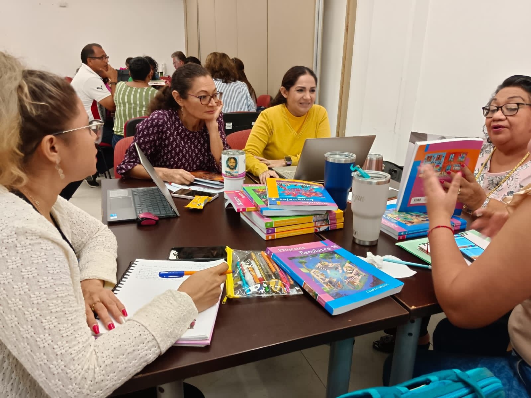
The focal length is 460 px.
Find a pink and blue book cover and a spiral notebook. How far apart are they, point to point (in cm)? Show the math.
Pink and blue book cover: pixel (334, 275), depth ≈ 95.2 cm
Spiral notebook: pixel (155, 285), depth ≈ 91.0 cm
Offset across the image ≈ 36.4 cm
Depth offset = 95.2 - 91.0 = 4.2 cm
Total distance = √(offset across the image² + depth offset²) = √(36.4² + 4.2²) = 36.6 cm
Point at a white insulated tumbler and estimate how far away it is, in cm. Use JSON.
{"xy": [368, 206], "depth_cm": 107.3}
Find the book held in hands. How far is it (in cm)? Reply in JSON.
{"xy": [441, 167], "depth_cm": 116.3}
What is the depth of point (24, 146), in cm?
78.8
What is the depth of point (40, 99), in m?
0.799
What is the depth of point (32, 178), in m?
0.835
